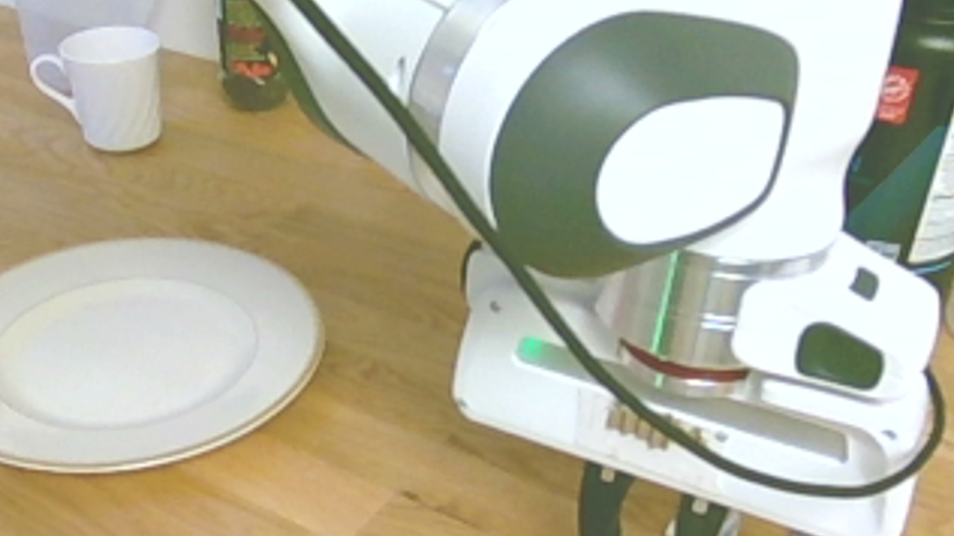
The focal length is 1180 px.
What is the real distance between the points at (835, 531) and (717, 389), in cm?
7.4
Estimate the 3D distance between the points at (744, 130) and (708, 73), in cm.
2.6
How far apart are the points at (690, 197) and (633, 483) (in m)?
0.203
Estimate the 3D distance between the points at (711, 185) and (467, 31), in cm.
8.6
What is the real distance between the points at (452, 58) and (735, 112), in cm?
8.4
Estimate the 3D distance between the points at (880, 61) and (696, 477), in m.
0.181
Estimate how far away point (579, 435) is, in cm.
51.6
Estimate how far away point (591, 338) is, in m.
0.489
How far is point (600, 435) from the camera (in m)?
0.510
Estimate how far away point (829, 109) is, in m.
0.385
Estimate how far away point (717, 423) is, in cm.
47.8
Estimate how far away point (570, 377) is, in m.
0.504
